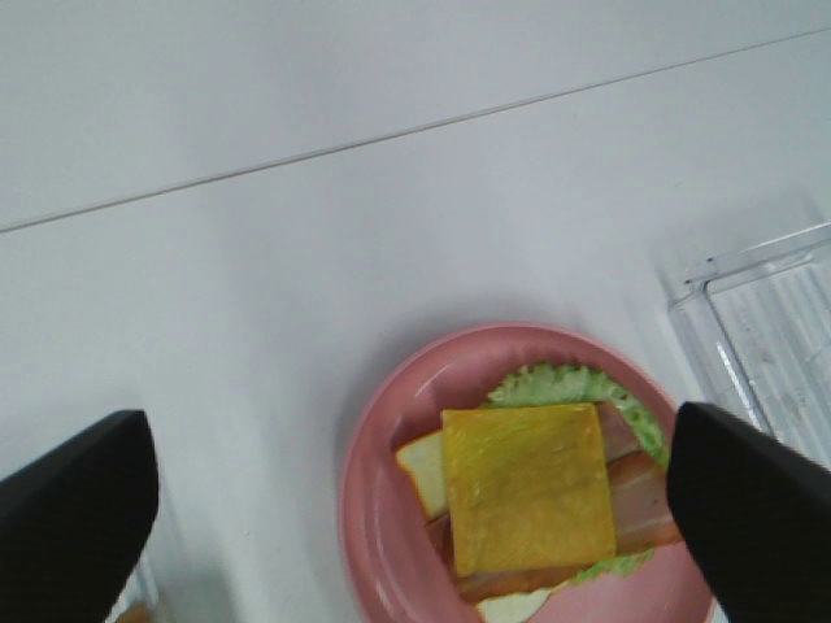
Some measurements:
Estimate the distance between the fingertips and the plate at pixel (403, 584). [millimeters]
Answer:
261 millimeters.
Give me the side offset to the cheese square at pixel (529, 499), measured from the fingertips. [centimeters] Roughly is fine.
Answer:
Right by 6 centimeters.
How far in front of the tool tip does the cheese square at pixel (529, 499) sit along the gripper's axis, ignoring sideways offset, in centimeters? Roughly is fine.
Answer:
17 centimeters.
